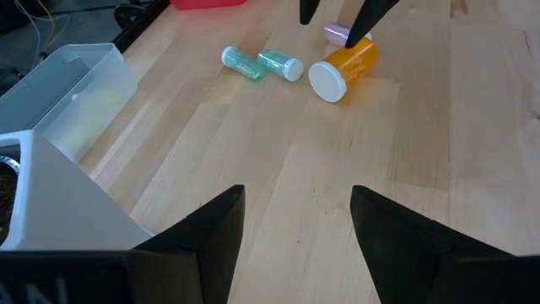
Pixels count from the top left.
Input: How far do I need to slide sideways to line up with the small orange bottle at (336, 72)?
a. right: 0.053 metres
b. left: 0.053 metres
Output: a
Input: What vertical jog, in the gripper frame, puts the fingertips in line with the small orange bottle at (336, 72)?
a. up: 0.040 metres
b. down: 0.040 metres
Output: a
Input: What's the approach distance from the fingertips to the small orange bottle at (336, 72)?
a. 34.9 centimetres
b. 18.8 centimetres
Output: b
